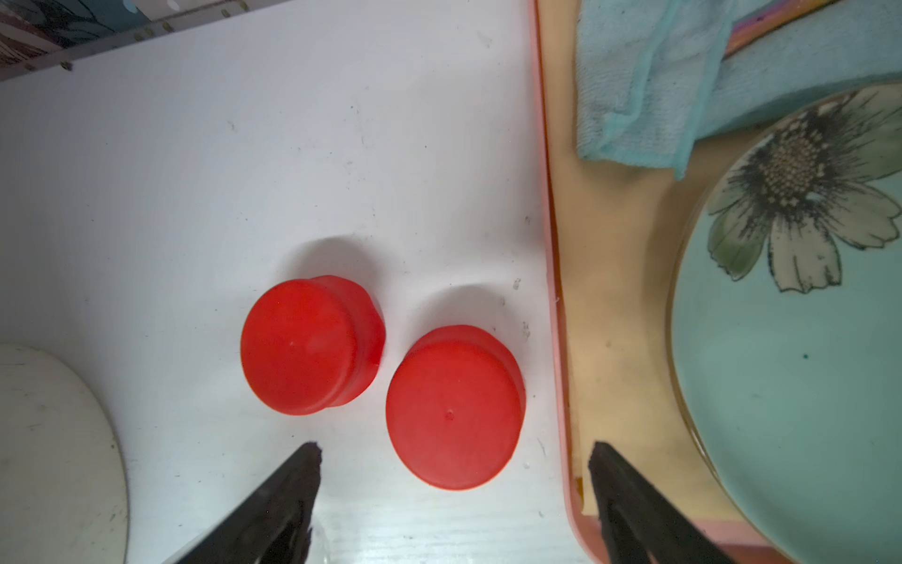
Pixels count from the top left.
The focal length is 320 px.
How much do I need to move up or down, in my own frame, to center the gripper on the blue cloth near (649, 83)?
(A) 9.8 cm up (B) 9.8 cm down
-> A
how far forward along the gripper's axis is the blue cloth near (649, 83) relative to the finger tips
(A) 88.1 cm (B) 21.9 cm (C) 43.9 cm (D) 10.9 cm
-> D
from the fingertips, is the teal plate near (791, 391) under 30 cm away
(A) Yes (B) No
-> A
